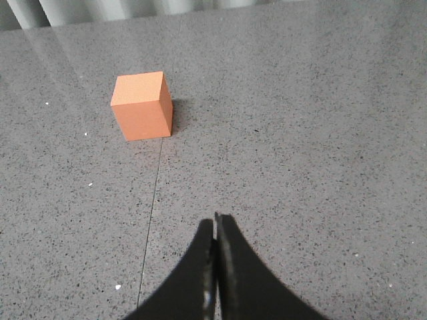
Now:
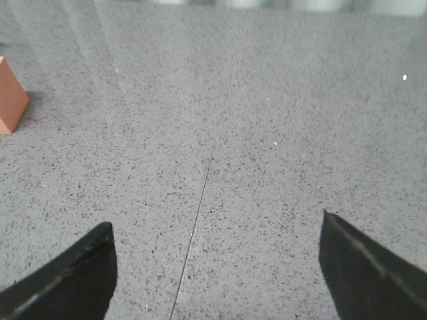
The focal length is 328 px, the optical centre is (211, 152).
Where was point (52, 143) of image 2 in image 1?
[40, 136]
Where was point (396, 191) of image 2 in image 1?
[296, 120]
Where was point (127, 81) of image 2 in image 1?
[91, 82]
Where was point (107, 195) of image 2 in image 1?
[90, 162]
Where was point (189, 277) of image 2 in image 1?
[157, 199]
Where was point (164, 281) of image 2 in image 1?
[140, 205]
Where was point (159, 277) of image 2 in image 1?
[136, 203]
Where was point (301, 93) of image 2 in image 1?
[227, 67]
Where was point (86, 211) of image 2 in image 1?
[76, 175]
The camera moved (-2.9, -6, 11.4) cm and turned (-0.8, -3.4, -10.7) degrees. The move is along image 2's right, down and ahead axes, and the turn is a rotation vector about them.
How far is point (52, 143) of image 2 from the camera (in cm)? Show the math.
Match in image 1: (40, 136)
Lens distortion: small
Corrected for the turn = (40, 136) rotated by (0.8, 3.4, 10.7) degrees = (70, 103)
Shift in y = 103 - 143 = -40 px
Pixels from centre = 103 - 152 = -49 px
Depth = (focal length * move down - pixels from centre * move ahead) / shift = (328 * (-6) - (-49) * 11.4) / (-40) = (-1968 - (-558.6)) / (-40) = -1409.4 / (-40) = 35.2 cm
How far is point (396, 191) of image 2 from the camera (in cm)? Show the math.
Match in image 1: (296, 120)
Lens distortion: small
Corrected for the turn = (296, 120) rotated by (0.8, 3.4, 10.7) degrees = (322, 133)
Shift in x = 322 - 396 = -74 px
Pixels from centre = 322 - 211 = 111 px
Depth = (focal length * move right - pixels from centre * move ahead) / shift = (328 * (-2.9) - 111 * 11.4) / (-74) = (-951.2 - 1265.4) / (-74) = -2216.6 / (-74) = 30.0 cm
